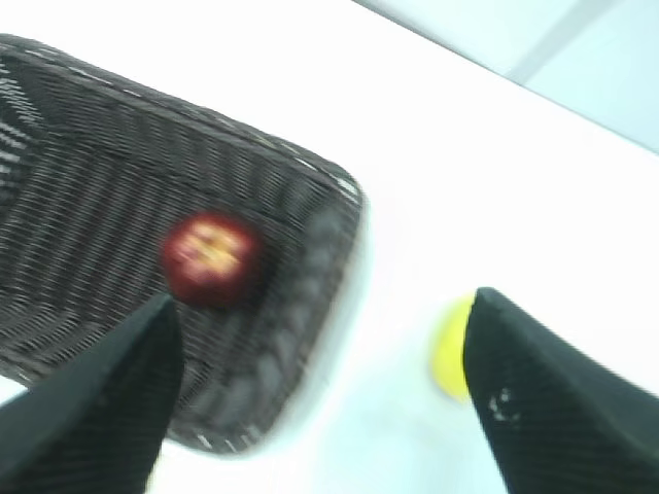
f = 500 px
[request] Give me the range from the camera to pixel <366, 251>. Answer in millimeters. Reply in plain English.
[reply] About 411 mm from the camera.
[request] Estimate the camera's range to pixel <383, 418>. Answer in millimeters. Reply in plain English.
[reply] Its depth is about 398 mm.
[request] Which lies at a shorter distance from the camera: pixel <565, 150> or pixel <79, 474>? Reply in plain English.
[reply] Pixel <79, 474> is the nearer one.
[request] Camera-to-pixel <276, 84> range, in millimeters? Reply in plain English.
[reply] Approximately 427 mm.
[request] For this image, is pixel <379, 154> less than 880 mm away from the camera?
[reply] Yes.
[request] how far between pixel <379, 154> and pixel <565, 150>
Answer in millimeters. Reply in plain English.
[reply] Roughly 158 mm.
